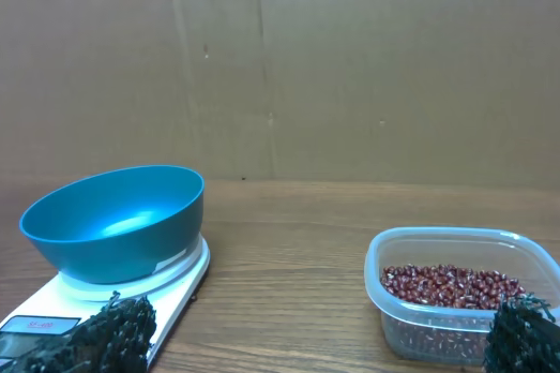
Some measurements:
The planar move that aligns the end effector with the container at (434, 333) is 7.9 centimeters right and 13.0 centimeters down.
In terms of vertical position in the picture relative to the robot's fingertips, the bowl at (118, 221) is further up.
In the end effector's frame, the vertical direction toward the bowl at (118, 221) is down.
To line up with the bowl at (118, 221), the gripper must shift left.
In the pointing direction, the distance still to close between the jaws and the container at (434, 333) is 11.7 centimeters.
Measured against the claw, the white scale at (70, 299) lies left.
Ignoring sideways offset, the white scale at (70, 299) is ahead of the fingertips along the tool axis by 18.8 centimeters.
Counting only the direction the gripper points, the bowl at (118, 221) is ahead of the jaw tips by 29.4 centimeters.
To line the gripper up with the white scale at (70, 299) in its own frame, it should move 25.0 centimeters left and 16.4 centimeters down.
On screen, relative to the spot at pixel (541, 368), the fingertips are higher.
